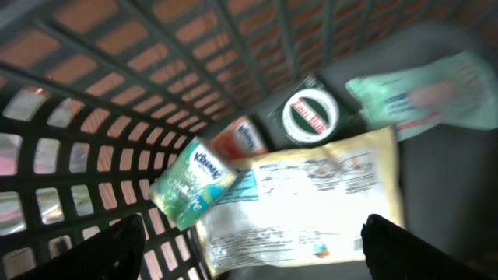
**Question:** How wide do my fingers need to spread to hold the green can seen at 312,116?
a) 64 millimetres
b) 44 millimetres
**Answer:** a)

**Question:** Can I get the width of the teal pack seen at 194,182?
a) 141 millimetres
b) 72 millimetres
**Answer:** b)

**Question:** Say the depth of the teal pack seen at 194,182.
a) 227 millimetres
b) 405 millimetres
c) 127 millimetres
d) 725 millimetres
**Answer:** a)

